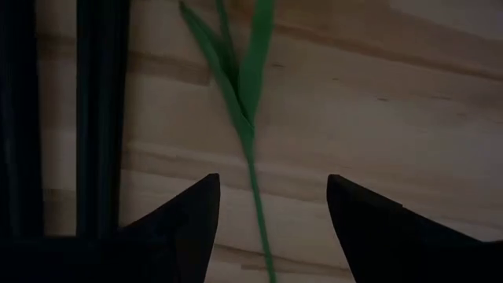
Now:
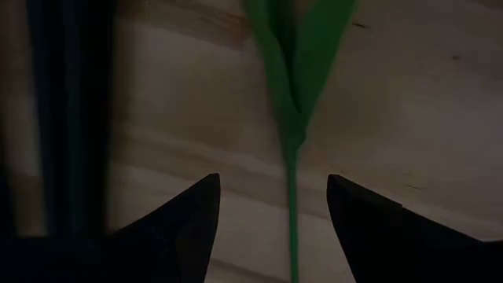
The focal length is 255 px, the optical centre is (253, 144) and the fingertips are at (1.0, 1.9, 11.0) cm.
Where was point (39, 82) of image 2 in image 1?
[81, 118]
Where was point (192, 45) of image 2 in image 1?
[175, 85]
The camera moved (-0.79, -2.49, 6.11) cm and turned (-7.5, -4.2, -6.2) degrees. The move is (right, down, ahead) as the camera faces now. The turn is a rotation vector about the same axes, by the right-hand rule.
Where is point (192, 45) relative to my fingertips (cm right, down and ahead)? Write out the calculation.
Same point in image 1: (175, 85)
Lens distortion: small
With the camera's turn undone = (175, 85) rotated by (7.5, 4.2, 6.2) degrees = (201, 43)
Shift in x = 201 - 192 = 9 px, too small to triangulate
Depth by eye ≈ 11.0 cm
Right of the camera = (x - centre x) · depth / focal length = (192 - 253) · 11.0 / 255 = -2.6 cm
Down from the camera = (y - centre y) · depth / focal length = (45 - 144) · 11.0 / 255 = -4.3 cm
Offset = (right, down, depth) - fingertips = (-2.6, -4.3, 11.0) - (1.0, 1.9, 11.0) = (-3.6, -6.2, 0.0) cm
If I closed now, would that point be between the fingertips? no
